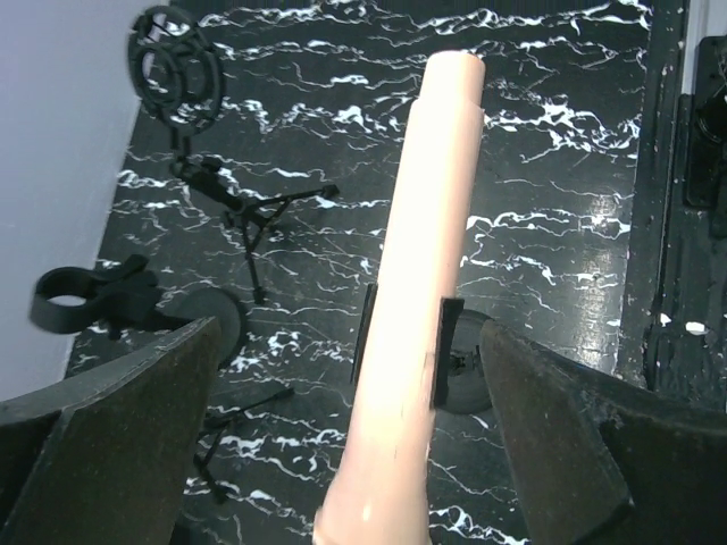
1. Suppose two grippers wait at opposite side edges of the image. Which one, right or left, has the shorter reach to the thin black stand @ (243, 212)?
Left.
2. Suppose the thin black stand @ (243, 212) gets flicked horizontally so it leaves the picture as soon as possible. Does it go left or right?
Left.
